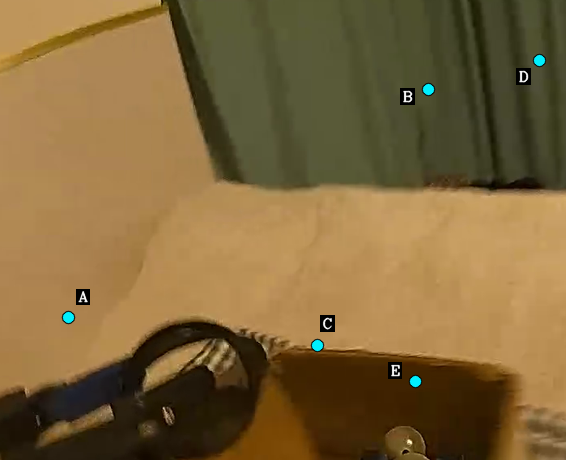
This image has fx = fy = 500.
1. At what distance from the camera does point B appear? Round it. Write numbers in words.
two hundred one centimetres
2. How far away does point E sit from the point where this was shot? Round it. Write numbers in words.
thirty-five centimetres
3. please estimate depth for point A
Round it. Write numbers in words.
ninety centimetres
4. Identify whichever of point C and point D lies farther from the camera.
point D
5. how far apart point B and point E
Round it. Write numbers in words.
one hundred eighty-seven centimetres
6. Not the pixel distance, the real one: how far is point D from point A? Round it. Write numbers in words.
two hundred thirteen centimetres
